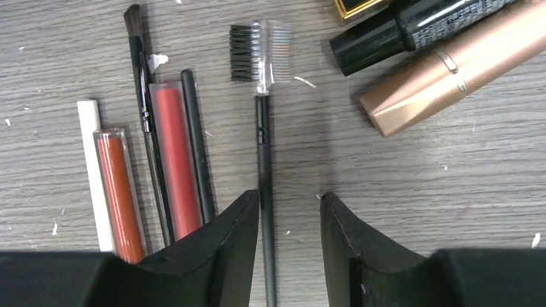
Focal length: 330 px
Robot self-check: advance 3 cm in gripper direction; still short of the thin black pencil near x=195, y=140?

nope

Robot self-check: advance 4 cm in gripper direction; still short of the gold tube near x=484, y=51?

nope

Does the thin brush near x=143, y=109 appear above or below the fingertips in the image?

above

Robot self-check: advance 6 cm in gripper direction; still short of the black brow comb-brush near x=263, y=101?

nope

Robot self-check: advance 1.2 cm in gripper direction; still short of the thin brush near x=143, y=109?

yep

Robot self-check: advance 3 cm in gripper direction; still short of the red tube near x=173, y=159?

nope

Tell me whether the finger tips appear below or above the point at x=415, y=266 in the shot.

above

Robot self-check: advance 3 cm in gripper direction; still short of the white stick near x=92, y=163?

nope

